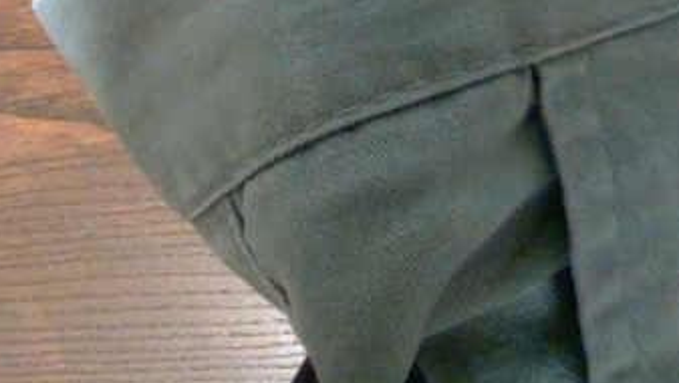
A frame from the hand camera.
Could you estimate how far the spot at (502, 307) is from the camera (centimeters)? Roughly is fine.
17
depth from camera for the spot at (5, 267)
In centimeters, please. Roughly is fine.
18
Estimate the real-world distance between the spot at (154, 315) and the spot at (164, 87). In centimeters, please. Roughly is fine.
6
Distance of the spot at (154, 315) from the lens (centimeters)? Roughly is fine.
18
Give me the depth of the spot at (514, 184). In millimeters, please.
158
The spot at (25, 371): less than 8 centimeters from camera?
No.
